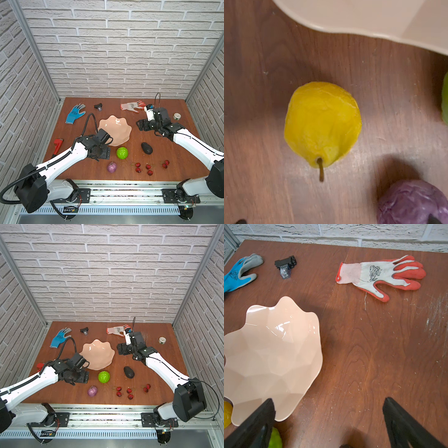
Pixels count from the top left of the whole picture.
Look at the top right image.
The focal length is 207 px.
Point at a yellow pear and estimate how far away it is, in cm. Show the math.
Pixel: (322, 123)
Endpoints: (293, 152), (349, 92)
Size in pixels = √((349 - 293)² + (152 - 92)²) = 82 px
True size ≈ 5.0 cm
Distance from the camera = focal length · true size / size in pixels = 207 · 5.0 / 82 = 12.6 cm
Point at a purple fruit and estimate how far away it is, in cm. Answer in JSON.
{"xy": [405, 218], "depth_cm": 15.0}
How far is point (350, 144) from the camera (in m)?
0.13
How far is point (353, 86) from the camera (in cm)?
16.9
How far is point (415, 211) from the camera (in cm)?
14.9
